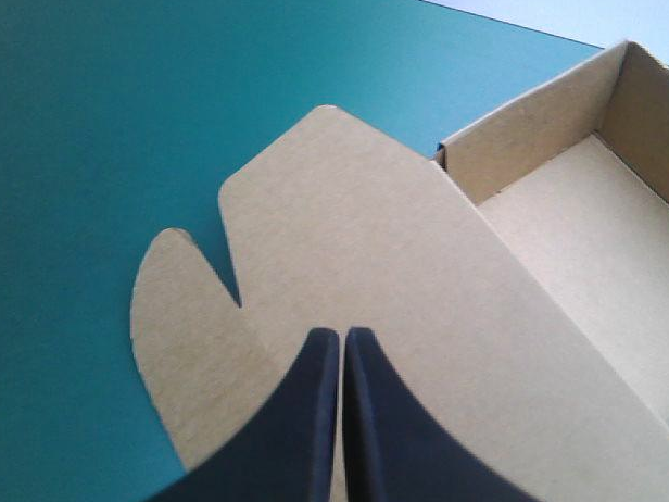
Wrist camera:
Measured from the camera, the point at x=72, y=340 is 17 inches away.
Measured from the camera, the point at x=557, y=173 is 19 inches away.
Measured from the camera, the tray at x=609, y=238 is 18 inches away.
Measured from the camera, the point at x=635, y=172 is 19 inches away.
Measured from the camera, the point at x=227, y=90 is 21 inches away.
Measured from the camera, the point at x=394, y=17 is 23 inches away.
